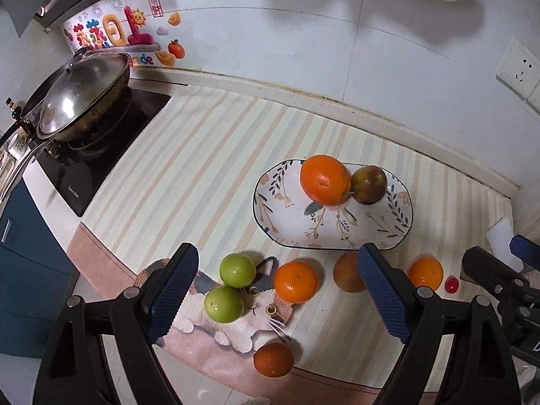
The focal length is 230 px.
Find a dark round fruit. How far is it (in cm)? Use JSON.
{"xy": [369, 182], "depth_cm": 34.2}
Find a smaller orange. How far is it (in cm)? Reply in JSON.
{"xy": [296, 279], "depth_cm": 28.7}
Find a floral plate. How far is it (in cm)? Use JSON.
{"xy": [286, 214], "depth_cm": 37.9}
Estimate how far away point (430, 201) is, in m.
0.387
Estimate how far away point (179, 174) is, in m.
0.433
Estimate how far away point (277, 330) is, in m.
0.290
